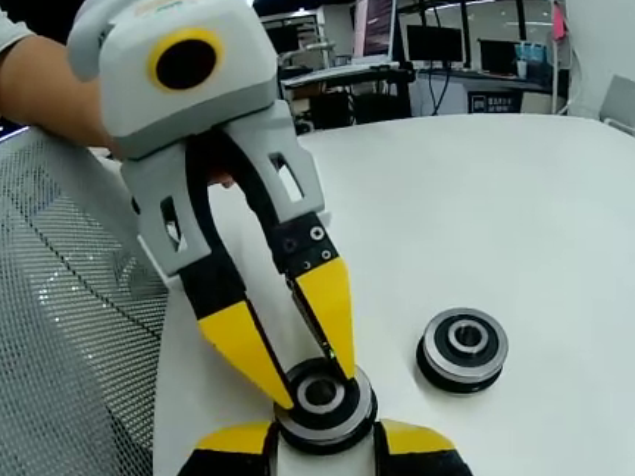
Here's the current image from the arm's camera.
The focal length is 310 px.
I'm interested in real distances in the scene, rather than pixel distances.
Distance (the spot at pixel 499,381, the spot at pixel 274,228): 12.5 cm
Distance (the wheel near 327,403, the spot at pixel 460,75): 219.0 cm
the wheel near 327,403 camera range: 10.9 cm
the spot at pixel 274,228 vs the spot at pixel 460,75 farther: the spot at pixel 460,75
